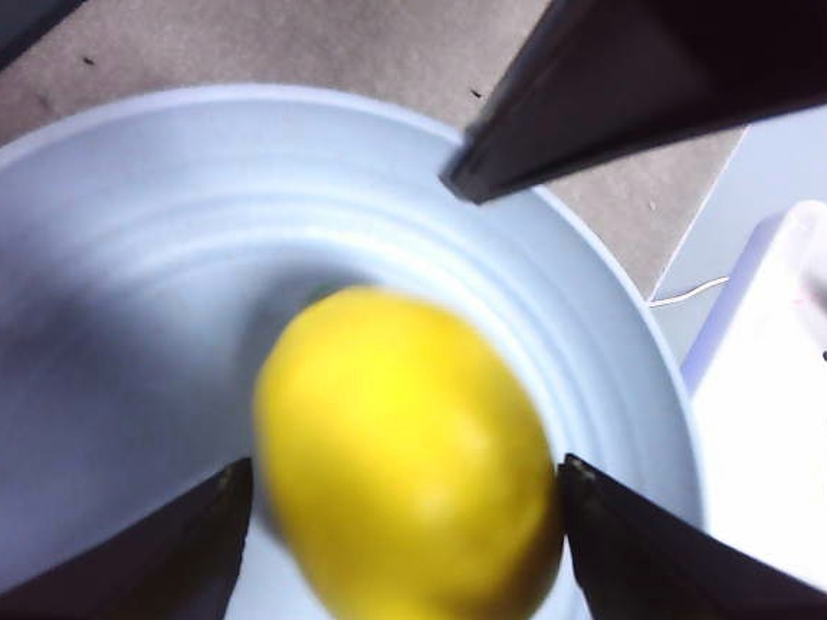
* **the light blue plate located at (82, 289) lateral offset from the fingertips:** 10cm to the left
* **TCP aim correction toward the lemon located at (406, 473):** 0cm to the left, 1cm up
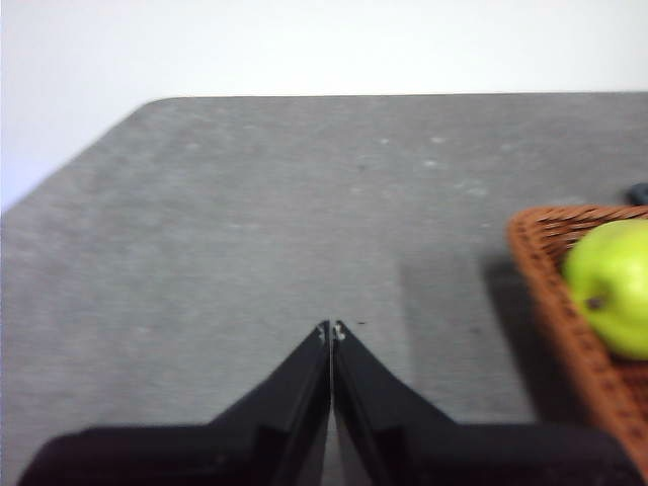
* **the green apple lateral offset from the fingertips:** 14cm to the right
